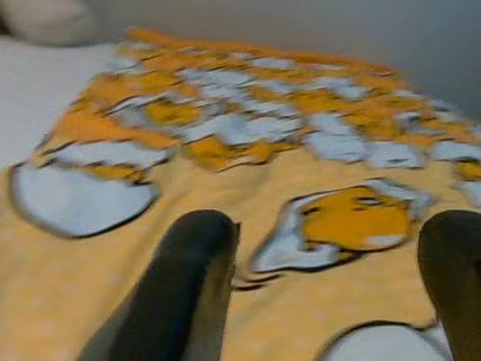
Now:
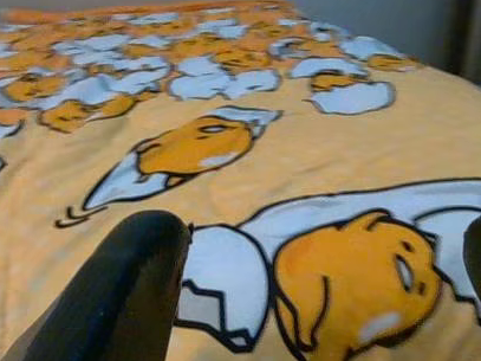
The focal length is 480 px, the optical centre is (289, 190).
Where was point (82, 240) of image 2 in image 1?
[261, 311]
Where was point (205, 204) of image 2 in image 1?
[382, 293]
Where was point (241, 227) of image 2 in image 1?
[428, 333]
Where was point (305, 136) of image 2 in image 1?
hidden
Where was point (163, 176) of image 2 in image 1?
[329, 249]
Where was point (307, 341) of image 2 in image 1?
out of view
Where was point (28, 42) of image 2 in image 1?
[156, 63]
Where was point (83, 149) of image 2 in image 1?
[235, 195]
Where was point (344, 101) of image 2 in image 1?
out of view
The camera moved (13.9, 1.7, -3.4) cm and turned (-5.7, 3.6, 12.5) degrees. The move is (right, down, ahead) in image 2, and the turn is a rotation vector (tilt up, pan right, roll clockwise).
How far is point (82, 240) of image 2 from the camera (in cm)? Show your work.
Same point in image 1: (261, 311)
Lens distortion: small
Corrected for the turn = (261, 311) rotated by (5.7, -3.6, -12.5) degrees = (253, 268)
Shift in x = 253 − 82 = 171 px
Pixels from centre = 253 − 289 = -36 px
Depth = (focal length × move right − pixels from centre × move ahead) / shift = (480 × 13.9 − (-36) × (-3.4)) / 171 = (6672 − 122.4) / 171 = 6549.6 / 171 = 38.3 cm
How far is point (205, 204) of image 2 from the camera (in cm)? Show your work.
Same point in image 1: (382, 293)
Lens distortion: small
Corrected for the turn = (382, 293) rotated by (5.7, -3.6, -12.5) degrees = (365, 225)
Shift in x = 365 − 205 = 160 px
Pixels from centre = 365 − 289 = 76 px
Depth = (focal length × move right − pixels from centre × move ahead) / shift = (480 × 13.9 − 76 × (-3.4)) / 160 = (6672 − (-258.4)) / 160 = 6930.4 / 160 = 43.3 cm
